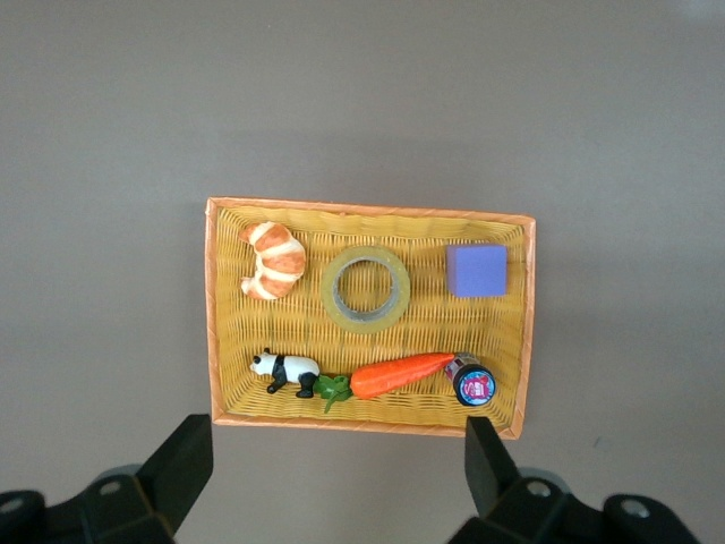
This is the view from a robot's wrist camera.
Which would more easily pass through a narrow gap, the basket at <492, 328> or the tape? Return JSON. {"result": "the tape"}
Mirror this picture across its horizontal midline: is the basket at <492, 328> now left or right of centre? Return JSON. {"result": "right"}
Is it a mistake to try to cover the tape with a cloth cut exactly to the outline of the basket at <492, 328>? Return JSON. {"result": "no"}
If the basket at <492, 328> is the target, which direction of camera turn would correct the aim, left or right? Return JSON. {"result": "right"}
